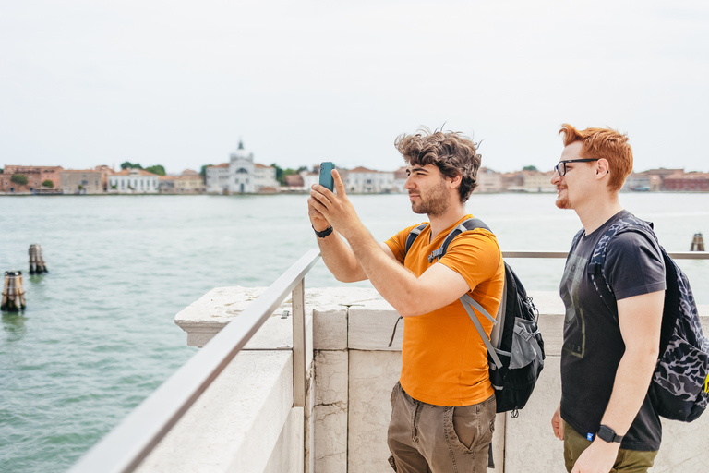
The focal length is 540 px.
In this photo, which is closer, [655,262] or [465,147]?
[655,262]

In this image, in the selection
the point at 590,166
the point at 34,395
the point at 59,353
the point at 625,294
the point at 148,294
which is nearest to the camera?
the point at 625,294

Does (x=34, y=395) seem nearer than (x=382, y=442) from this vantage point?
No

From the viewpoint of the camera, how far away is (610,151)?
1634mm

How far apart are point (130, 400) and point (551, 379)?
16.9m

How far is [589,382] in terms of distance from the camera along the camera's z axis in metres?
1.59

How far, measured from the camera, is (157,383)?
18.3 meters

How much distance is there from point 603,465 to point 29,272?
40985 mm

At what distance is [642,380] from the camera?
140cm

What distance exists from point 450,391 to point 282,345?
675 mm

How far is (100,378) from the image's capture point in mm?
18750

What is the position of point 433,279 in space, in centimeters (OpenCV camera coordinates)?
(21, 11, 145)

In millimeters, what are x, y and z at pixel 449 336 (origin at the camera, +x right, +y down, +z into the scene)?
(287, 304, 1652)

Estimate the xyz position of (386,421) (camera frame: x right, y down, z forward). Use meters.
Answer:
(0.16, 0.92, 2.71)

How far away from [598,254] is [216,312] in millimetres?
1729

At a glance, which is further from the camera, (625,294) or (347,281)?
(347,281)

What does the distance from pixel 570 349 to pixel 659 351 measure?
24 cm

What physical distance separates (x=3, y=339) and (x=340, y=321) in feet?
81.1

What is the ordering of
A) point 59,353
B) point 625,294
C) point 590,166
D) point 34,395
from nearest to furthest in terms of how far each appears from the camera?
point 625,294 → point 590,166 → point 34,395 → point 59,353

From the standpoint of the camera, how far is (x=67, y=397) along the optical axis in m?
17.3

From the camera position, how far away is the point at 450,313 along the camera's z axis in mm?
1651

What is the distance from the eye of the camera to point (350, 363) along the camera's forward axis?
8.84ft

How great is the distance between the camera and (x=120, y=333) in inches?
966
